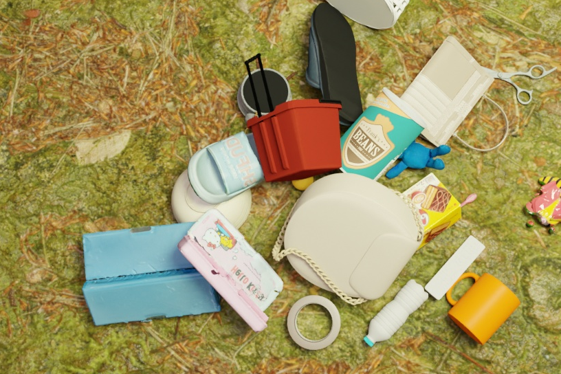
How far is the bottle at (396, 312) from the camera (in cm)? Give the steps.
Edge pixels: (422, 285), (366, 343)
Actual size ≈ 14.0 cm
Size in pixels = √((422 − 366)² + (343 − 285)²) = 81 px
Focal length ≈ 630 px
Depth = focal length × actual size / size in pixels = 630 × 14.0 / 81 = 108.9 cm
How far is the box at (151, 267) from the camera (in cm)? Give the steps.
Edge pixels: (86, 304), (214, 288)
Actual size ≈ 22.6 cm
Size in pixels = √((214 − 86)² + (304 − 288)²) = 129 px
Depth = focal length × actual size / size in pixels = 630 × 22.6 / 129 = 110.4 cm
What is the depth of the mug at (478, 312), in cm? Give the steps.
Edge pixels: (455, 282), (502, 324)
Actual size ≈ 10.9 cm
Size in pixels = √((502 − 455)² + (324 − 282)²) = 63 px
Depth = focal length × actual size / size in pixels = 630 × 10.9 / 63 = 109.0 cm
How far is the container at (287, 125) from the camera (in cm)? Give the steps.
Edge pixels: (260, 54), (261, 165)
Actual size ≈ 18.7 cm
Size in pixels = √((261 − 260)² + (165 − 54)²) = 111 px
Depth = focal length × actual size / size in pixels = 630 × 18.7 / 111 = 106.1 cm
